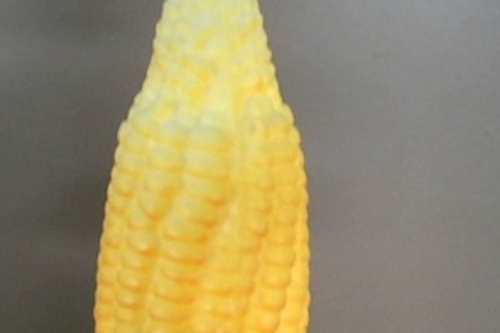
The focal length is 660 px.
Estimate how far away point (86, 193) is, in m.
0.302
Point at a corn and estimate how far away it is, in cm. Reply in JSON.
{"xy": [200, 311], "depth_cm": 11.6}
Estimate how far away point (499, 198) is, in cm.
29.4
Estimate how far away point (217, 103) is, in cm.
11.7
